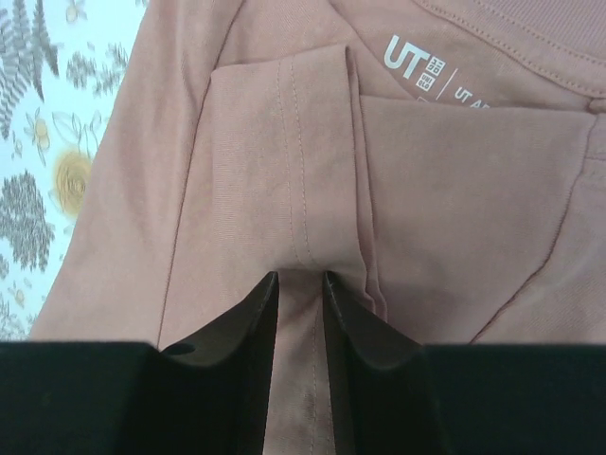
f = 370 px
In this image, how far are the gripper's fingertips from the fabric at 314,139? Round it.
Roughly 6 centimetres.

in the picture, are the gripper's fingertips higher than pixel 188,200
No.

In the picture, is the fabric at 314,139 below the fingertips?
No.

